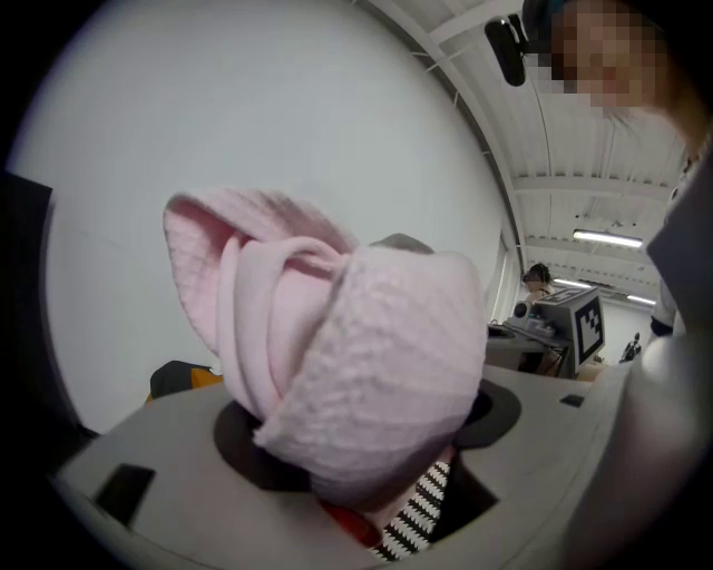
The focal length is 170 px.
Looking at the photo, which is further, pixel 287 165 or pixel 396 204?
pixel 396 204

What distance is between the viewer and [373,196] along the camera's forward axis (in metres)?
0.731

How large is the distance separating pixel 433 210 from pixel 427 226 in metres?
0.138

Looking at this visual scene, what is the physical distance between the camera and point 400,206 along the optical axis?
2.743ft

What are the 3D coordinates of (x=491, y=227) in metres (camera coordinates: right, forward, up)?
(1.710, 1.820, 0.734)

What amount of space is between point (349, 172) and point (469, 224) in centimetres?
129.6

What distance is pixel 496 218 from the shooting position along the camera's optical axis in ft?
6.318

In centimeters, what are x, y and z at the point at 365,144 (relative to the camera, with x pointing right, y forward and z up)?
(2.1, 65.1, 65.1)

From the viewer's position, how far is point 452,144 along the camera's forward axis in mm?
1054

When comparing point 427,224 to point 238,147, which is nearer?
point 238,147

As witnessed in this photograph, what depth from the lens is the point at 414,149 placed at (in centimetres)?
82.4

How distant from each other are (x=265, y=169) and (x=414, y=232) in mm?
796

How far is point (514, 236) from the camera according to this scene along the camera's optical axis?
3000mm

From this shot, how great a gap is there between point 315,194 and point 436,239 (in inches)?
33.05

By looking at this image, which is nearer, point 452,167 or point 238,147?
point 238,147

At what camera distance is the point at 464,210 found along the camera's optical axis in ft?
4.167

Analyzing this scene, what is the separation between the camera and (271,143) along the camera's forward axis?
1.463 feet
